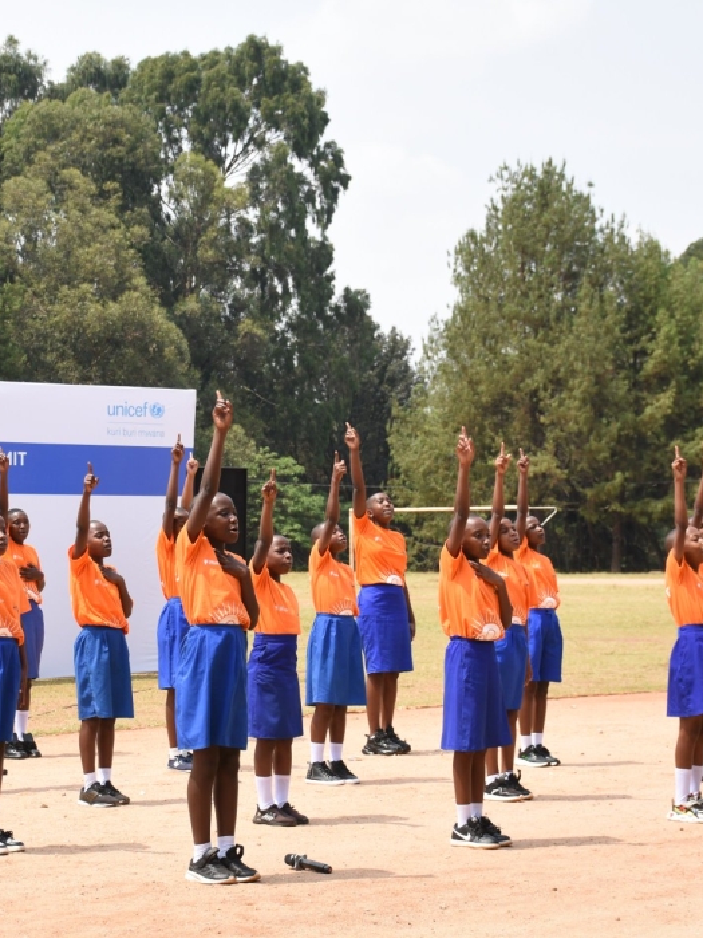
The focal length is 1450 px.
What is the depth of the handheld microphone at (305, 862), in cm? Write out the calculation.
Opposite edges: (284, 860), (331, 866)
Real size across the view ≈ 24.4 cm
Size in the image = √((331 - 284)² + (866 - 860)²) = 47 px
Distance from the camera = focal length × real size / size in the image = 1450 × 24.4 / 47 = 752.8 cm
